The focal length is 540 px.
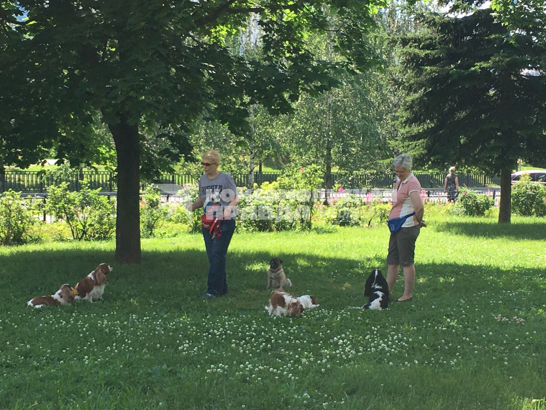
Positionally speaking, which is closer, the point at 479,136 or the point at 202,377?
the point at 202,377

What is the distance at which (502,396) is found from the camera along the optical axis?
12.3 feet

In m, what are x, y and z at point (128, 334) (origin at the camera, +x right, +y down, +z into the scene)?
(-1.40, 1.25, 5.20)

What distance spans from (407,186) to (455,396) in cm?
318

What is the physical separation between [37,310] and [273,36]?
20.9ft

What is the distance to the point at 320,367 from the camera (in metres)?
4.37

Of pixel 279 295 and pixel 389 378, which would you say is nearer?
pixel 389 378

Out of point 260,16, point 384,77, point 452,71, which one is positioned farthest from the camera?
point 384,77

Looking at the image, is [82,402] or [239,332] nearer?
[82,402]

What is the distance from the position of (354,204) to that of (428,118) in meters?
3.41

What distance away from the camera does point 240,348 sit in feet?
15.7

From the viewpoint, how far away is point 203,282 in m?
7.90

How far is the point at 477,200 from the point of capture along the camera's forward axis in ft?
61.2

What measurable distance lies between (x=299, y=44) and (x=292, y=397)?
749 cm

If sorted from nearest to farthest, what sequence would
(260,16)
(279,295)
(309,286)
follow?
(279,295), (309,286), (260,16)

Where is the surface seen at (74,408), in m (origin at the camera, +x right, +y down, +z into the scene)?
(-1.31, 1.34, 3.55)

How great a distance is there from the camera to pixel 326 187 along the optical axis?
97.8ft

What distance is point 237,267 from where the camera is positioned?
918 centimetres

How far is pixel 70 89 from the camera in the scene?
810 cm

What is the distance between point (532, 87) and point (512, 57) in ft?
4.99

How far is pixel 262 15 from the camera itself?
32.1 feet

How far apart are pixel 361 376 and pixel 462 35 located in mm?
14025

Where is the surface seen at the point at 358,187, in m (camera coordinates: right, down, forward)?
(4.83, -0.97, 30.56)
